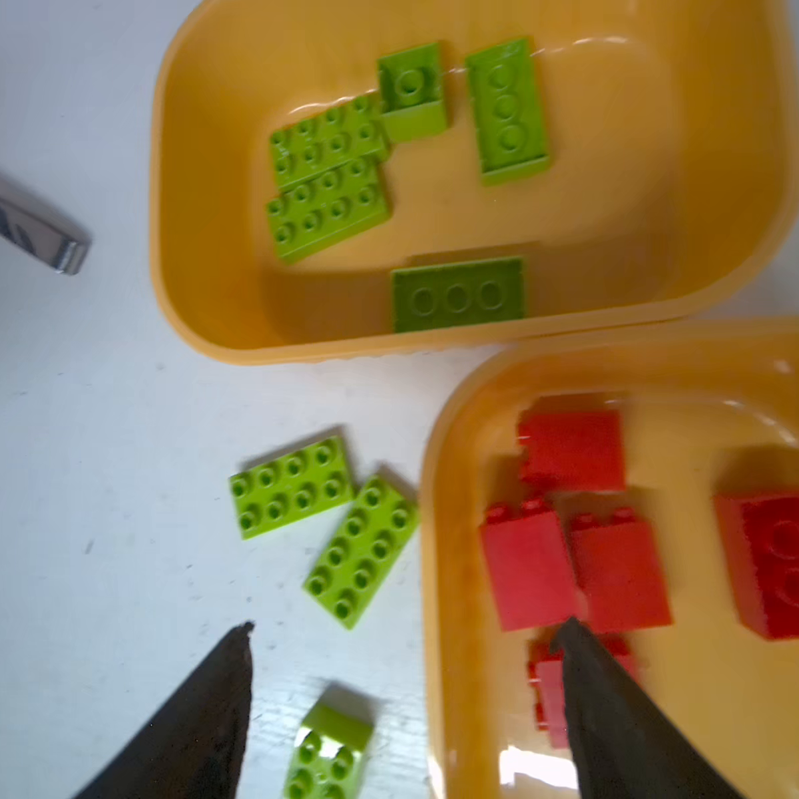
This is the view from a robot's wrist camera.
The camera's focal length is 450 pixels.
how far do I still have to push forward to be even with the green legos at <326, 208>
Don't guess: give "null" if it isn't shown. It's 0.19 meters.
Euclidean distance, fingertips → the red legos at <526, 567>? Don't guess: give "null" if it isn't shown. It measures 0.10 meters.
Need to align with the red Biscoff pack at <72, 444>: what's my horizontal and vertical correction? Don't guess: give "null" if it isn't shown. null
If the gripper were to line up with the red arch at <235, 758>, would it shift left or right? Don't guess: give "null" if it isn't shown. null
